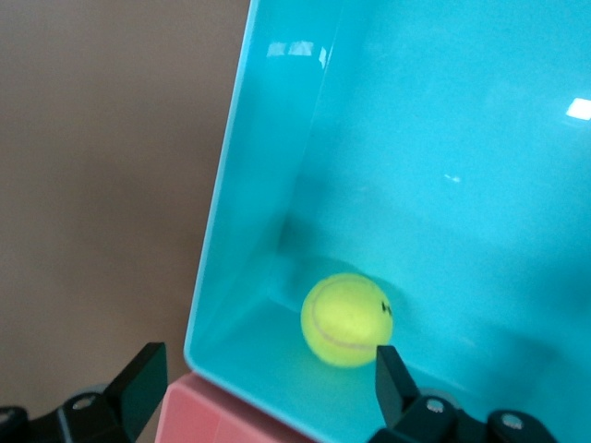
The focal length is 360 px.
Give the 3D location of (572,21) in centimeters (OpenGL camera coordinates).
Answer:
(15.0, 11.0, -19.4)

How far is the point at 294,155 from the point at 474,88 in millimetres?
122

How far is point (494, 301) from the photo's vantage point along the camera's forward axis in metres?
0.240

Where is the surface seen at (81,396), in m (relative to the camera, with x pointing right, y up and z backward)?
(-0.067, -0.054, -0.109)

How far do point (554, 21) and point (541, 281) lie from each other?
153mm

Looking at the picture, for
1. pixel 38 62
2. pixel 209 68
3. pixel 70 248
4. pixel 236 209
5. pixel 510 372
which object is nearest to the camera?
pixel 236 209

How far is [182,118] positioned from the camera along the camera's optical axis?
30.4 cm

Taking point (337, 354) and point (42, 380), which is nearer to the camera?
point (337, 354)

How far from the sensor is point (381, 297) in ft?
0.773

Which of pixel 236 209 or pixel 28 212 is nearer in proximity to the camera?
pixel 236 209

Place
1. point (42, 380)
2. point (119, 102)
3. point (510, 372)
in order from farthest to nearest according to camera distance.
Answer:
1. point (42, 380)
2. point (119, 102)
3. point (510, 372)

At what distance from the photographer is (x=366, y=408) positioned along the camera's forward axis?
24.1 cm

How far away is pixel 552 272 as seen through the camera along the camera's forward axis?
0.733 ft

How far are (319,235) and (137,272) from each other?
206mm

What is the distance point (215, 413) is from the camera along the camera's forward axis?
0.269m

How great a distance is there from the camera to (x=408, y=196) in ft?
0.809

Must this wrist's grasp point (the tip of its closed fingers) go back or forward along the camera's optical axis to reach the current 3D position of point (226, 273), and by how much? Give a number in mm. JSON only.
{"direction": "forward", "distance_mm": 68}

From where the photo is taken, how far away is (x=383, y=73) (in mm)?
235

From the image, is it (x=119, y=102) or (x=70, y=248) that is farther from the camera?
(x=70, y=248)

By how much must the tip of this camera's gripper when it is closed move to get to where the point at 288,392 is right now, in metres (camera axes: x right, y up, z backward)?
(0.005, -0.055, -0.075)

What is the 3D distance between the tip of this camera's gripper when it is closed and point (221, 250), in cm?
7.6

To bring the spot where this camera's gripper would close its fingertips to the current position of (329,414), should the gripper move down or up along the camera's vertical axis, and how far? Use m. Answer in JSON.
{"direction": "down", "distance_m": 0.065}

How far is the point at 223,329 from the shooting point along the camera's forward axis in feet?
0.855

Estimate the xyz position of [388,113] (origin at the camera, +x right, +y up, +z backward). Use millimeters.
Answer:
(61, 74, -239)

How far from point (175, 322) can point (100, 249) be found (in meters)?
0.115

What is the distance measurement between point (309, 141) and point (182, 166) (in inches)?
4.80
